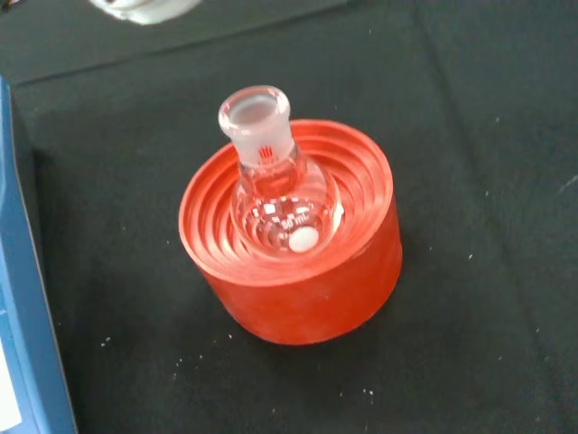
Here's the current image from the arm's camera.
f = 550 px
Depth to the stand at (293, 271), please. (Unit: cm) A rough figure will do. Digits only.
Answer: 22
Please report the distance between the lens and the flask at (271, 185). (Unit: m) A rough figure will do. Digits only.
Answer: 0.23
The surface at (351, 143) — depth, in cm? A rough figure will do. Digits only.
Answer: 25
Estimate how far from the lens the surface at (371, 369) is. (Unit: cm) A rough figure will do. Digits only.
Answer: 23
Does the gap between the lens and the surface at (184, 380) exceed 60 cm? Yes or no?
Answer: no
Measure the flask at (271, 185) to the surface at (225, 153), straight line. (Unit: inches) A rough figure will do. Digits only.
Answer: 2
